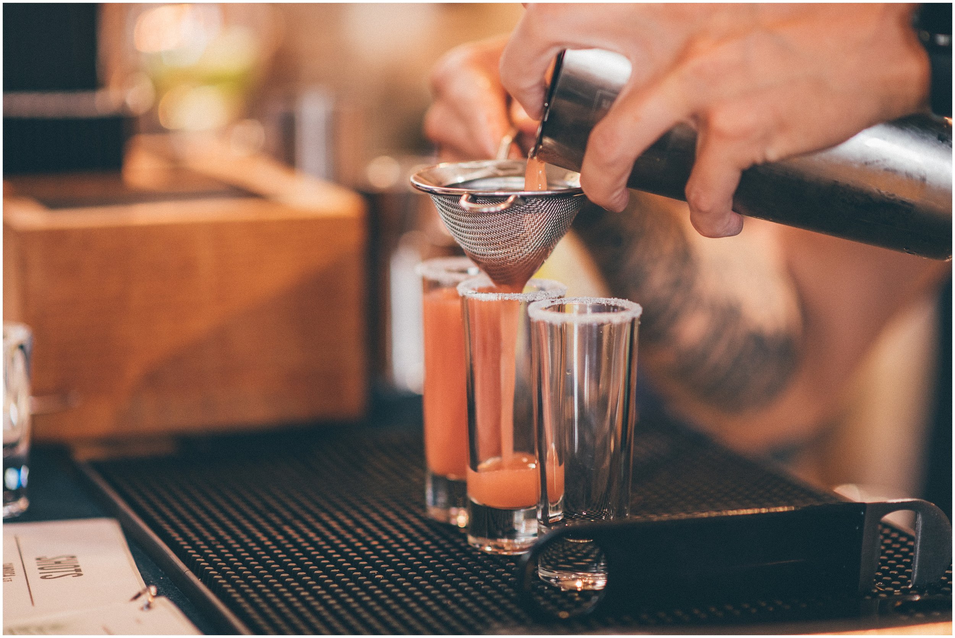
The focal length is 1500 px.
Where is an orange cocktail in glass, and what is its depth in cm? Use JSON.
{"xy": [501, 416], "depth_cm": 59.3}
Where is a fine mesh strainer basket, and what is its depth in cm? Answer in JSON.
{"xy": [503, 213], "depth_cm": 57.0}
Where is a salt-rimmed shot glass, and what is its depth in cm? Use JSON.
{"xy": [583, 423], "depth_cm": 56.1}
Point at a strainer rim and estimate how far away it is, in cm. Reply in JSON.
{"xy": [487, 192], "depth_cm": 57.1}
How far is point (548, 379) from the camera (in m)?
0.56
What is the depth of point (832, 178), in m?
0.57
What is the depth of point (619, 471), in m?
0.57
